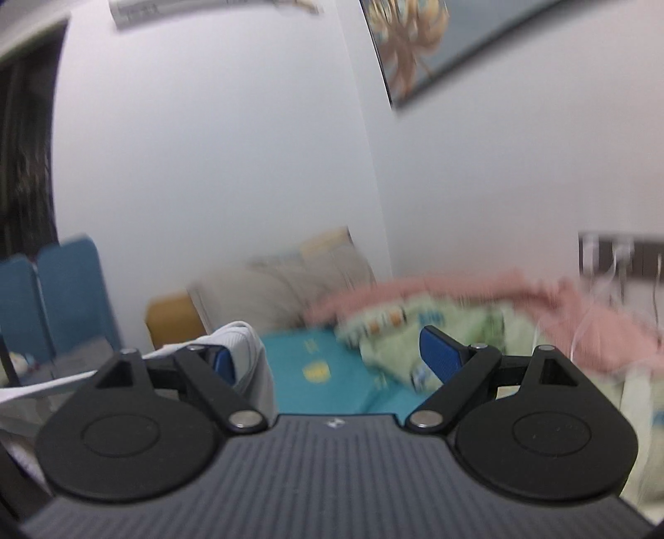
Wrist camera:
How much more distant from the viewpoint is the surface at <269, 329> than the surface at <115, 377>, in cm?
92.9 centimetres
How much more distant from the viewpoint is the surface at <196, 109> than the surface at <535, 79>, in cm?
61.4 centimetres
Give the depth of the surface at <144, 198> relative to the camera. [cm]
108.6 centimetres
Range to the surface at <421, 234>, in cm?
115.7 centimetres
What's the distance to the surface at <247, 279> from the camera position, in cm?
106.8 centimetres
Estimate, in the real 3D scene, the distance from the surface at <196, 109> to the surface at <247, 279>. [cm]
77.8 centimetres
